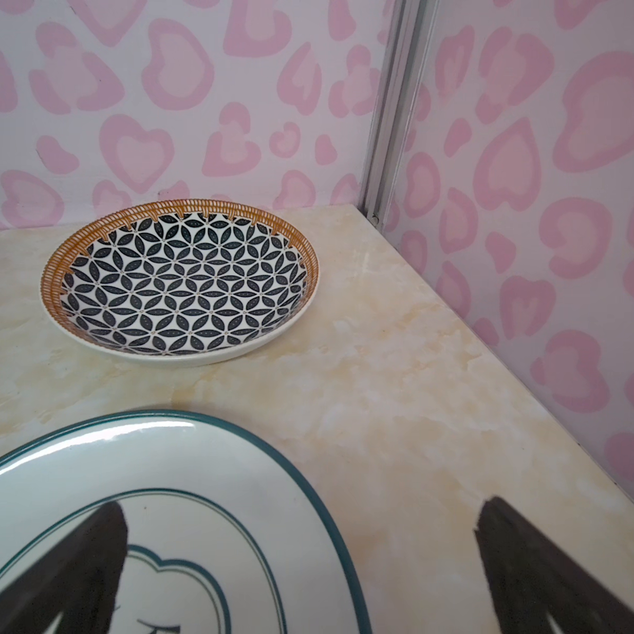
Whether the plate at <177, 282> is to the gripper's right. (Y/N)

N

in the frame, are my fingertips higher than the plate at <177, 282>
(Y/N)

N

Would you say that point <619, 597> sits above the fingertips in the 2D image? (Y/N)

N

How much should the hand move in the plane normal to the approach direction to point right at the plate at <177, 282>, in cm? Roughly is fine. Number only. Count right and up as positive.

[-11, -2]

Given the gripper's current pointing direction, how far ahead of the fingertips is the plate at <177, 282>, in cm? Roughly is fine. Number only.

22

